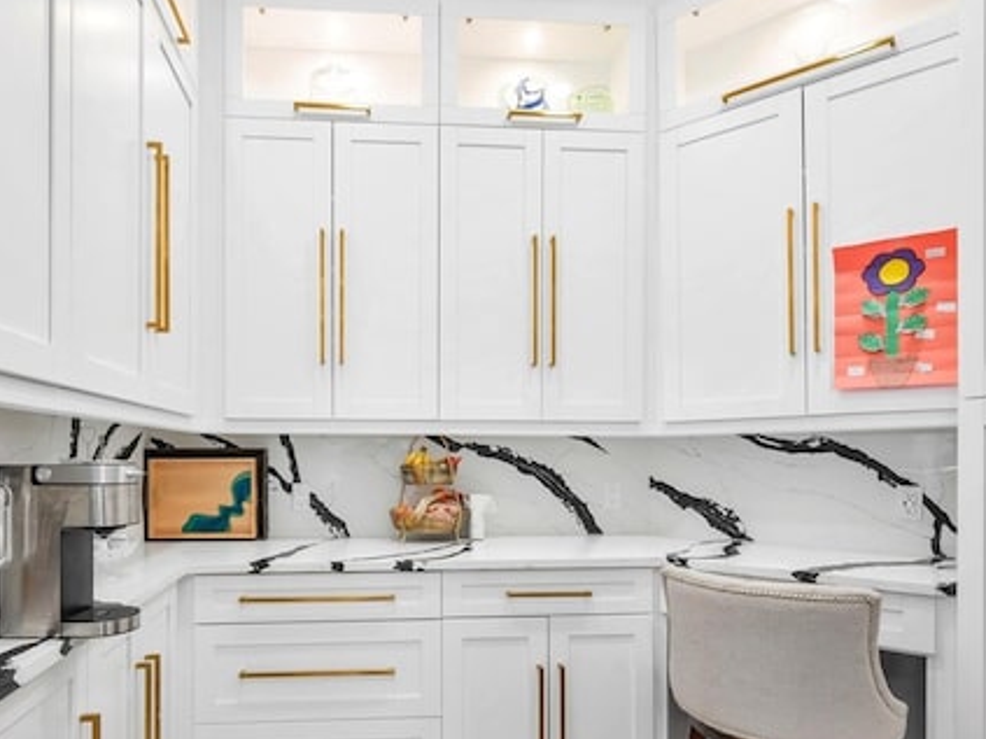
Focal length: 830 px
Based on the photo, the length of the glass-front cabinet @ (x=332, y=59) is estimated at 2.3 ft.
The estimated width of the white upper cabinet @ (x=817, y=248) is 3.2 ft.
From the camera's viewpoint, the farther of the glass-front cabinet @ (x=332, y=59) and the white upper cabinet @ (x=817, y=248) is the glass-front cabinet.
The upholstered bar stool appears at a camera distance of 6.8 ft.
